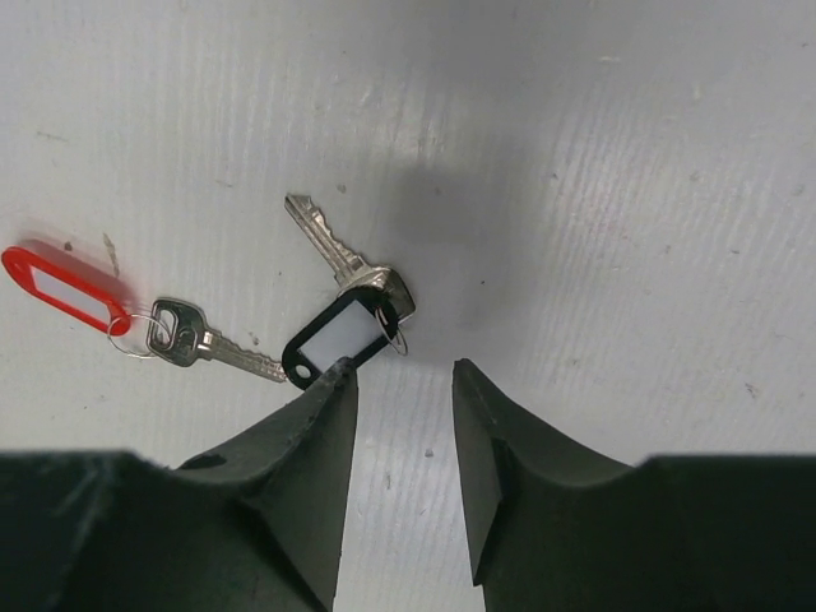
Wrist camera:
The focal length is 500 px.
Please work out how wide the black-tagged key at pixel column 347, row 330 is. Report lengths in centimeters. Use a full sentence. The true width of the black-tagged key at pixel column 347, row 330 is 2.2 cm.
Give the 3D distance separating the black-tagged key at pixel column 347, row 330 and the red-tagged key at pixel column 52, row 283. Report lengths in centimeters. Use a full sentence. The black-tagged key at pixel column 347, row 330 and the red-tagged key at pixel column 52, row 283 are 10.7 cm apart.
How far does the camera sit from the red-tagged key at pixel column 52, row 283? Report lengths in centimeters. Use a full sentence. Measured from the camera, the red-tagged key at pixel column 52, row 283 is 17.4 cm away.
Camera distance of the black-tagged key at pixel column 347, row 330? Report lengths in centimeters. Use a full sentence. The black-tagged key at pixel column 347, row 330 appears at a camera distance of 16.7 cm.
